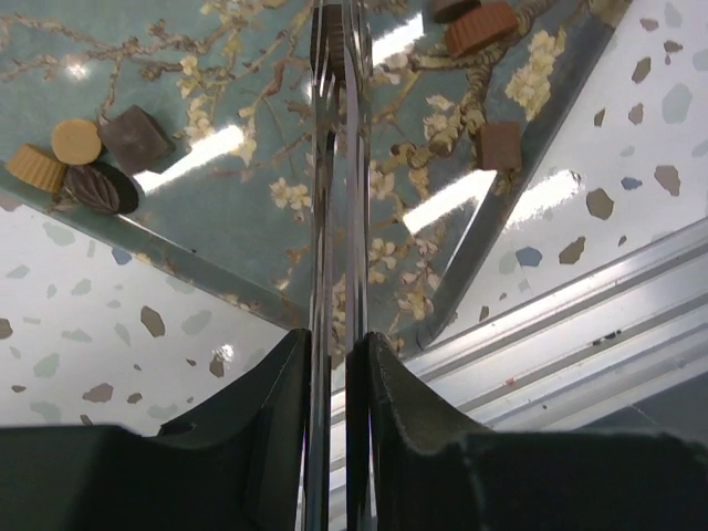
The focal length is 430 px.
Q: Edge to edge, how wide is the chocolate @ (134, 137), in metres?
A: 0.028 meters
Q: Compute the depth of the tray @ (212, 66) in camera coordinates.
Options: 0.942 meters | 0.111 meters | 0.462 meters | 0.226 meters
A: 0.226 meters
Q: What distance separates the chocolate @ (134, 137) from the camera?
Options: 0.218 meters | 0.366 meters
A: 0.218 meters
